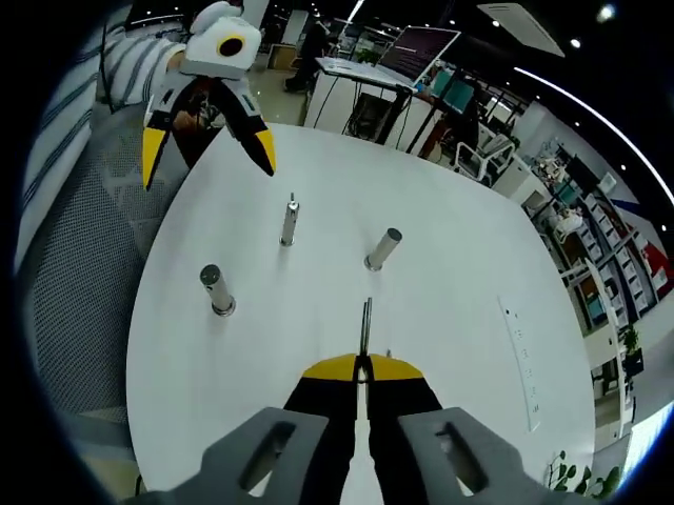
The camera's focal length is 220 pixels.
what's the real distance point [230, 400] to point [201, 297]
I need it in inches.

~4.4 in

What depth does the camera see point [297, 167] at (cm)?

~37.2 cm

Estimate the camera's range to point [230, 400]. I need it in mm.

~152 mm

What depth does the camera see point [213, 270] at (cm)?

~15.5 cm

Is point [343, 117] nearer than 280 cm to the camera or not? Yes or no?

yes

